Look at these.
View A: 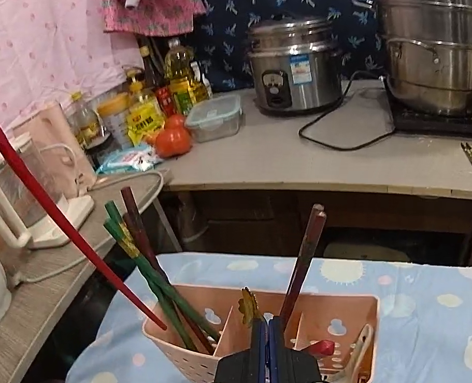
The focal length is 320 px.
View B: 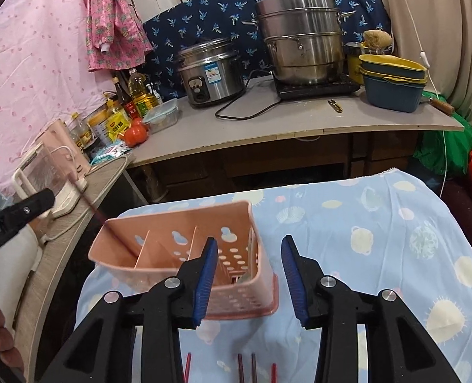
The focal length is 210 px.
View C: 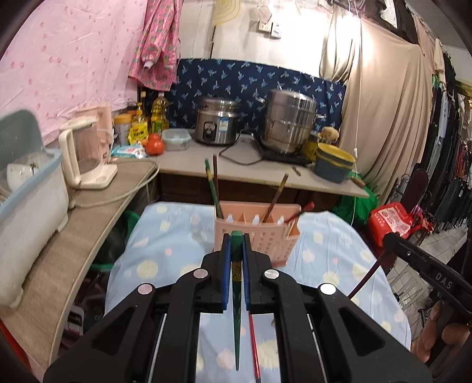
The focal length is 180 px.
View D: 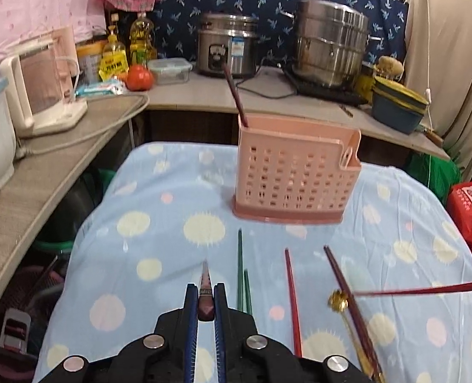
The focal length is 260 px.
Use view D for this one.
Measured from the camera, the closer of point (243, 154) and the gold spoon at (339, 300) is the gold spoon at (339, 300).
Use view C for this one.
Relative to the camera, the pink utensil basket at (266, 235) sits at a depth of 34.5 centimeters.
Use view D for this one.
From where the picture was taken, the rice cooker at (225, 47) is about 85.5 centimeters away.
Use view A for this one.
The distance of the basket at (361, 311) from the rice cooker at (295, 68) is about 67.3 centimeters.
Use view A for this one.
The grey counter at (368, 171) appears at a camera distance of 55.6 centimeters.
